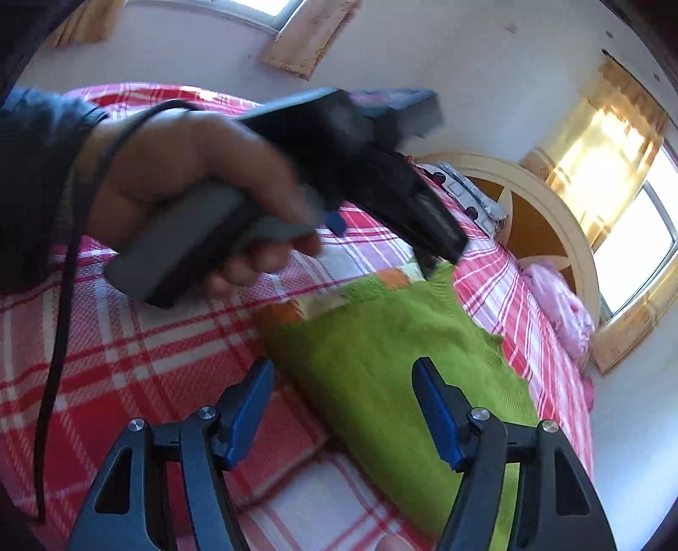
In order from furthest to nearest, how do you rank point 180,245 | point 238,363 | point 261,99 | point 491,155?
point 491,155, point 261,99, point 238,363, point 180,245

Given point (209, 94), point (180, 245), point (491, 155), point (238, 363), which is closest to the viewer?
point (180, 245)

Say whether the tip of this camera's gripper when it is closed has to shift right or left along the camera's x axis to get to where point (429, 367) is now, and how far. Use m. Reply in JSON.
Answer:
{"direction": "right", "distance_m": 0.036}

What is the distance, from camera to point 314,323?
0.494ft

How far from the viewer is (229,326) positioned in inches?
5.37

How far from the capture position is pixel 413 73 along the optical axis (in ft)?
4.566

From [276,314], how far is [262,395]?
6.6 cm

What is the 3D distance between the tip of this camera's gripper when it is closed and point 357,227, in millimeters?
221

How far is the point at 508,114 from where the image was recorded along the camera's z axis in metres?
1.234

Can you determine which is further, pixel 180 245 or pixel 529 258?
pixel 529 258

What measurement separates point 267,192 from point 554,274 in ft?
5.360

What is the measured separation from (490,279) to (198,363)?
0.665 metres

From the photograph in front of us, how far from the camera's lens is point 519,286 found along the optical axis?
0.893 meters

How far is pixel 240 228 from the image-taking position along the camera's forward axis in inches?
3.90

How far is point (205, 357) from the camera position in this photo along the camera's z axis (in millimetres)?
117

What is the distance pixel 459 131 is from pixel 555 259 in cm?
112.3

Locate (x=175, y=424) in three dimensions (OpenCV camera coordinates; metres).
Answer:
(-0.055, 0.045, 0.065)

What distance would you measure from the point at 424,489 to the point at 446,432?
0.065 meters

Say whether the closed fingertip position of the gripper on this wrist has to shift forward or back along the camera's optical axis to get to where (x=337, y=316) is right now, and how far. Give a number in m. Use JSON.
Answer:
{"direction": "forward", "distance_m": 0.034}

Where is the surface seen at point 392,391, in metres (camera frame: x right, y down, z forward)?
(0.029, 0.059, 0.140)

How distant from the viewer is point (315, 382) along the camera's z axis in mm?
129

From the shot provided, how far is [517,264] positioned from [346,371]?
164.6cm

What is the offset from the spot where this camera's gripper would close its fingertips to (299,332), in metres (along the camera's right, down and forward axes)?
(-0.025, -0.013, 0.014)

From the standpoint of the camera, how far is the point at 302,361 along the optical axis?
0.134 metres

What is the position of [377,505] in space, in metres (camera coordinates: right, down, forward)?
(0.020, 0.118, 0.105)

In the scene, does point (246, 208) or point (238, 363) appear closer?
point (246, 208)

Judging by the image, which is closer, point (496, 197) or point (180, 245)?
point (180, 245)
